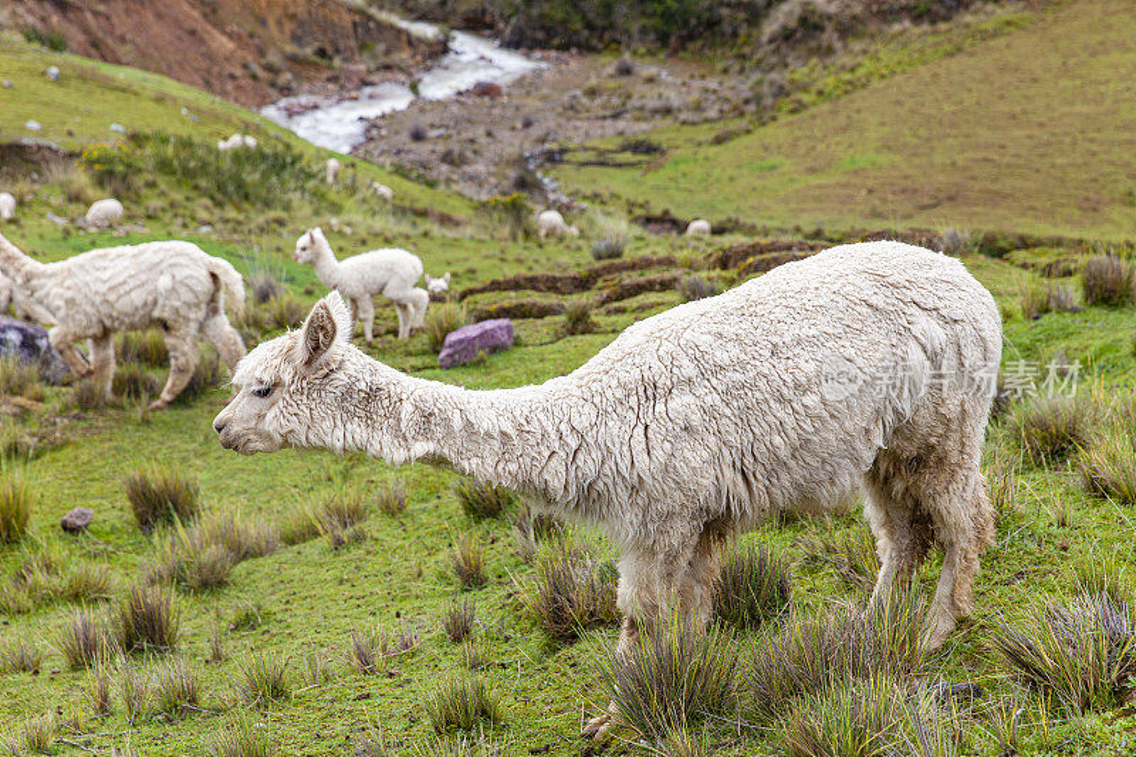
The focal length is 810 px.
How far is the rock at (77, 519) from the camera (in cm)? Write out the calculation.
Endpoints: (60, 519), (93, 519)
True size ≈ 27.7 cm
Size in pixels = 93 − 60 = 33 px
Distance from the camera = focal length × true size ÷ size in pixels = 810 × 27.7 ÷ 33 = 679.9 cm
